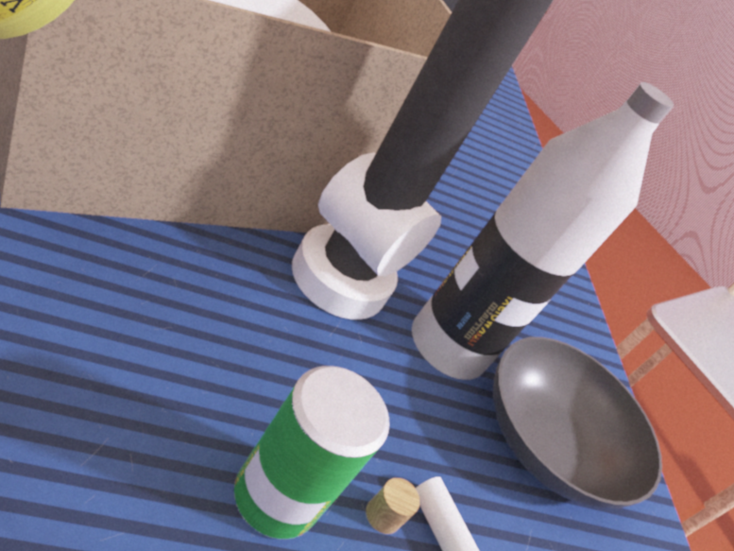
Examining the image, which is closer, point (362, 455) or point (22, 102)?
point (362, 455)

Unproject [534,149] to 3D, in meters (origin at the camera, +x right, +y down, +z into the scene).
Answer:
(0.271, -0.203, 1.148)

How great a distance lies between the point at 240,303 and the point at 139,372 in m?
0.121

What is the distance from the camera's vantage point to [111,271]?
1.949 feet

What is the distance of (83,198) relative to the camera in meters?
0.611

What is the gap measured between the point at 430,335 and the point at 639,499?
9.13 inches

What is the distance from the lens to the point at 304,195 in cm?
70.0

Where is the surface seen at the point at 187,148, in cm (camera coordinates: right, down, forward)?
(-15.3, -10.8, 60.8)

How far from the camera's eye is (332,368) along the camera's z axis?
1.512ft

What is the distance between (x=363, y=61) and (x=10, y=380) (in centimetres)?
36.7

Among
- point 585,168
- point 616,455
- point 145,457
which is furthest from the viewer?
point 616,455

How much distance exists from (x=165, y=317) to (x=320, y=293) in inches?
5.70

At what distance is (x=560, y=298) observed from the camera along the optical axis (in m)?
0.877

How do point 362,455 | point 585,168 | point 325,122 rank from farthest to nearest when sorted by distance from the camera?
point 325,122 > point 585,168 > point 362,455

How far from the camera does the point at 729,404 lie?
4.799 ft

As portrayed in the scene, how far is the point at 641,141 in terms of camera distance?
540 mm

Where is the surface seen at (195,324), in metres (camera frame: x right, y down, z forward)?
(-0.144, 0.041, 0.595)

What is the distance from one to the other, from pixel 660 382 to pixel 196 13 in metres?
2.094

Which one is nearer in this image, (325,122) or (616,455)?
(325,122)

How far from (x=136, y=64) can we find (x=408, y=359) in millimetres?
352

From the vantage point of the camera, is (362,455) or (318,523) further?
(318,523)

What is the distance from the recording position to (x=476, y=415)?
26.37 inches

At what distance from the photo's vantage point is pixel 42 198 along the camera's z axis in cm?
59.6
